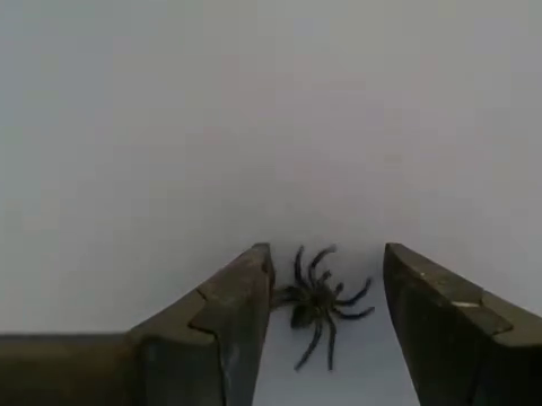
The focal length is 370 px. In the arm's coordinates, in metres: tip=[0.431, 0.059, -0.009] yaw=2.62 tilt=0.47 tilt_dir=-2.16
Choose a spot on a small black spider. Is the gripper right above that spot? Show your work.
Small black spider: pixel (318, 303)
Spot straight below the gripper: (326, 263)
Error right in the image ≈ -0.003 m
Error up in the image ≈ -0.011 m
Image right, in the arm's axes = (cos(yaw), sin(yaw)) = (cos(2.62), sin(2.62)) = (-0.867, 0.498)
Image up, in the arm's axes = (-sin(yaw), cos(yaw)) = (-0.498, -0.867)
Move = error right × image right + error up × image up = -0.003 × (-0.867, 0.498) + (-0.011) × (-0.498, -0.867) = (0.008, 0.008) m
Goal = tip + move = (0.431, 0.059) + (0.008, 0.008) = (0.439, 0.067) m
Distance to move = √(0.008² + 0.008²) = 0.011 m
Lined up (within 0.02 m)? 0.011 < 0.02, so yes
